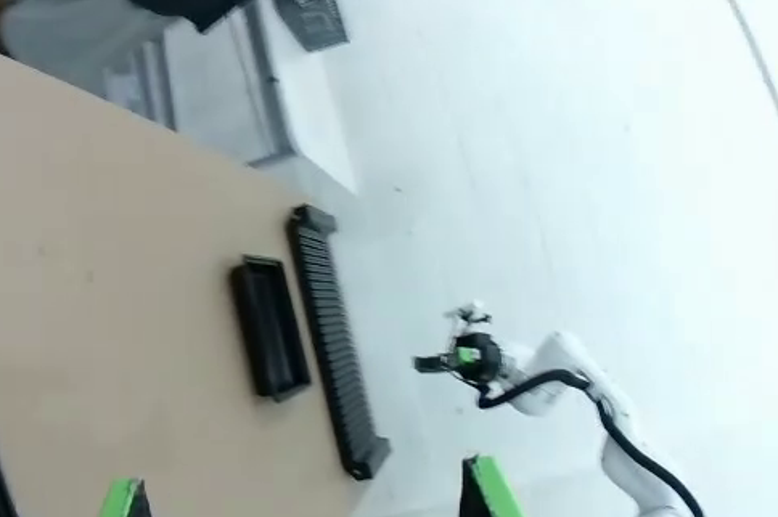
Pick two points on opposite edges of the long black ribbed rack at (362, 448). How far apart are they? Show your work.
Actual size: about 47.4 cm
Opposite edges: (305, 205), (371, 477)
Apparent size = sqrt((371 - 305)^2 + (477 - 205)^2) = 280 px
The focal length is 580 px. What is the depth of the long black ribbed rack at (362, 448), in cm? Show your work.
Distance = focal length * actual size / apparent size = 580 * 47.4 / 280 = 98.2 cm
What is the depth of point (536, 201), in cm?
201.0
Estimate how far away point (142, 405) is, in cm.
48.5
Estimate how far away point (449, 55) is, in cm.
210.2
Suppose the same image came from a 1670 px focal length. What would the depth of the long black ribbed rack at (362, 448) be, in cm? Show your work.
Distance = focal length * actual size / apparent size = 1670 * 47.4 / 280 = 282.7 cm
